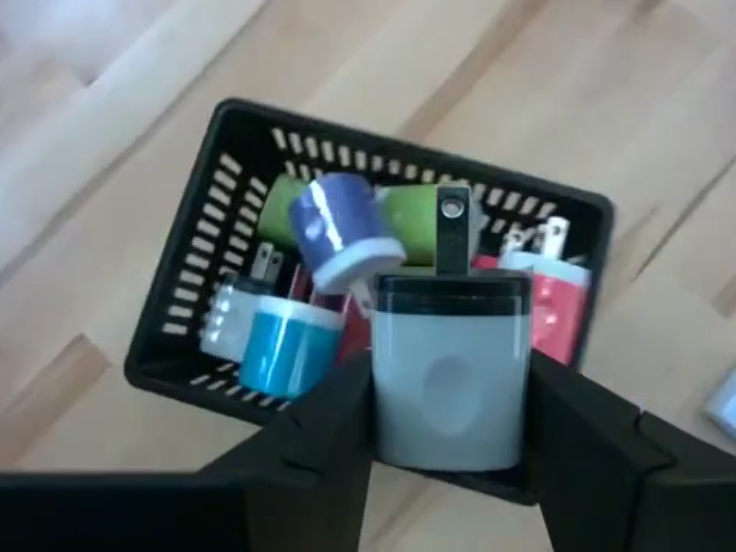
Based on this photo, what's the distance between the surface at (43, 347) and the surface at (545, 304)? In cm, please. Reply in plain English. That's roughly 22.9 centimetres.
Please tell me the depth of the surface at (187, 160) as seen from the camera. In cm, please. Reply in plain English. 25.0 centimetres or so.
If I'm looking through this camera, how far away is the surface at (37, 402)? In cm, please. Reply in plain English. That's 24.0 centimetres.
